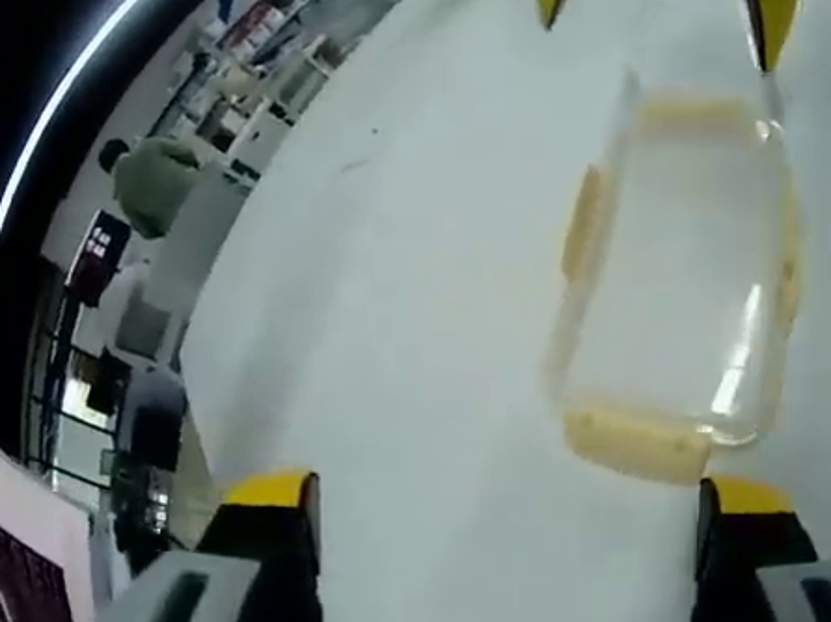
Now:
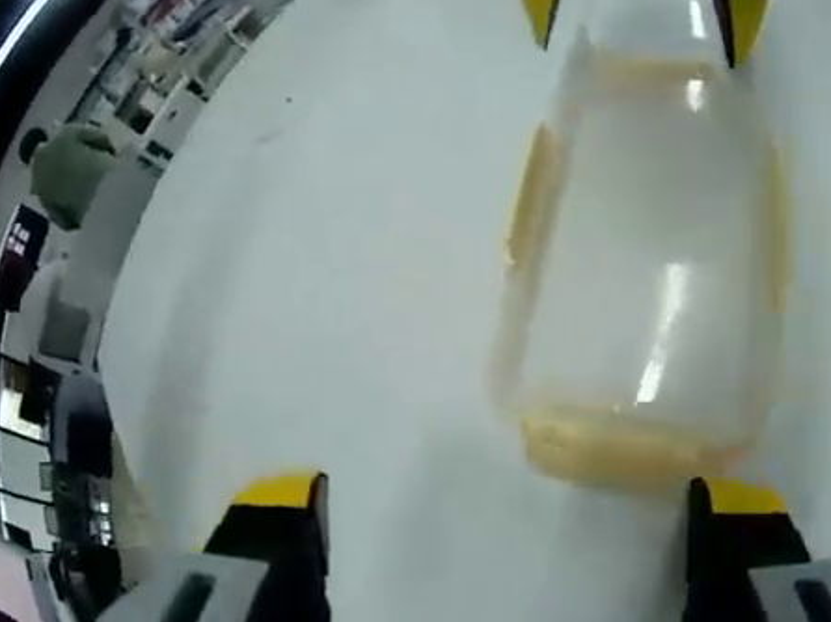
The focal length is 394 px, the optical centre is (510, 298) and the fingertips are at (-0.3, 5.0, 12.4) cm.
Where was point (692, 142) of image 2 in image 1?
[725, 173]
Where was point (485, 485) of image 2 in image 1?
[535, 475]
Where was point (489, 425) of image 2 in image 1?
[542, 421]
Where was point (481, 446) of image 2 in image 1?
[534, 440]
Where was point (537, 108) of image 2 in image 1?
[591, 146]
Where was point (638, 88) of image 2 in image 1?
[680, 125]
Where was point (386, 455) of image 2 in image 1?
[449, 449]
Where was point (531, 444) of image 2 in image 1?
[577, 438]
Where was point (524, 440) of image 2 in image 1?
[571, 435]
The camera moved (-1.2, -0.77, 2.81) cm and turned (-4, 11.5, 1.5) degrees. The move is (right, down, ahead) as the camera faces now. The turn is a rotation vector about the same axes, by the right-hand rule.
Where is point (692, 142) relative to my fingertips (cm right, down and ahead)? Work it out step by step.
Match in image 1: (725, 173)
Lens distortion: too large to triangulate
Depth by eye ≈ 16.2 cm
Right of the camera ≈ 8.6 cm
Down from the camera ≈ -7.4 cm
Offset = (right, down, depth) - fingertips = (8.6, -7.4, 16.2) - (-0.3, 5.0, 12.4) = (8.9, -12.4, 3.8) cm
Would closing now pinch that exact spot? no
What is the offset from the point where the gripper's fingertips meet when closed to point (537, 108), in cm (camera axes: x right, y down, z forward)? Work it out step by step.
Match in image 1: (591, 146)
Lens distortion: too large to triangulate
Depth by eye ≈ 20.4 cm
Right of the camera ≈ 1.5 cm
Down from the camera ≈ -10.8 cm
Offset = (right, down, depth) - fingertips = (1.5, -10.8, 20.4) - (-0.3, 5.0, 12.4) = (1.8, -15.8, 8.0) cm
Would closing now pinch that exact spot? no
